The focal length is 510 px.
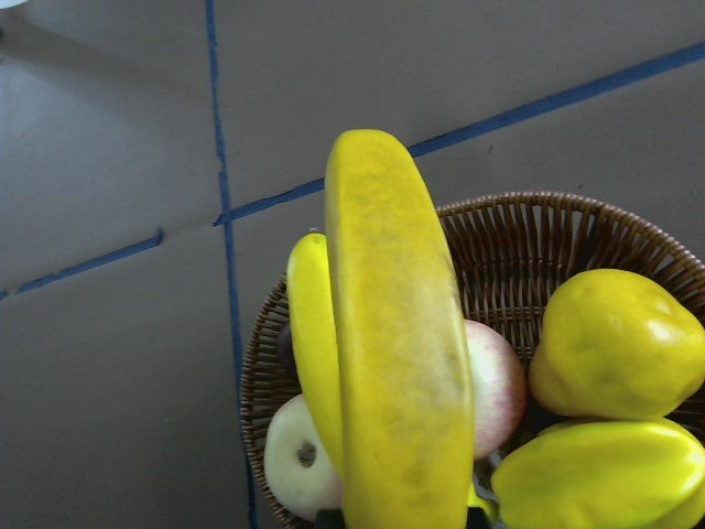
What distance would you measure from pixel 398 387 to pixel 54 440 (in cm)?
57.4

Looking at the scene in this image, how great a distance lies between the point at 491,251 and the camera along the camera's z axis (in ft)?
1.079

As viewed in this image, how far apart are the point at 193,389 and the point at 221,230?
0.482 ft

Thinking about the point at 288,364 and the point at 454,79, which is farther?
the point at 454,79

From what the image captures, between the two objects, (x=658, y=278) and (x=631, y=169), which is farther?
(x=631, y=169)

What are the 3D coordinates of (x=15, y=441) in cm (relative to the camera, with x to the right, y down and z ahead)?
(-39.3, 20.8, 58.9)

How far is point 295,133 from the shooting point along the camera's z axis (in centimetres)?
44.1

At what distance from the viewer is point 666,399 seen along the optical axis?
22.7 centimetres

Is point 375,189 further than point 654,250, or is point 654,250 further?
point 654,250

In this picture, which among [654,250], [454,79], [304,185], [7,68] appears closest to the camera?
[654,250]

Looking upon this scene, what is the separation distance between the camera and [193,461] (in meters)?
0.452

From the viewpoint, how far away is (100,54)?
60.0 centimetres

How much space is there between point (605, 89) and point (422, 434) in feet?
0.959

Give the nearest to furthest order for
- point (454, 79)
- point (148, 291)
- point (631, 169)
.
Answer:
point (631, 169) → point (454, 79) → point (148, 291)

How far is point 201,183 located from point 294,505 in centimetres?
31.1

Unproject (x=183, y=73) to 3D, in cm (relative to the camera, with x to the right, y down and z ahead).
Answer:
(-17.5, -19.5, 52.3)

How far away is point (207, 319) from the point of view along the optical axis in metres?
0.465

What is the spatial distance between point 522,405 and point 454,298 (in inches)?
6.94

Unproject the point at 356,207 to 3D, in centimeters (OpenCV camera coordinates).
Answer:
(0.1, -1.5, 13.9)

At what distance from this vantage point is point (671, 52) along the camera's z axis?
306mm

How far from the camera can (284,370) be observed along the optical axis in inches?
15.27

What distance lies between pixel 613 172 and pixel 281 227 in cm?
25.5

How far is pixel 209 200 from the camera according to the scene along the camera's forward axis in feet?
1.581
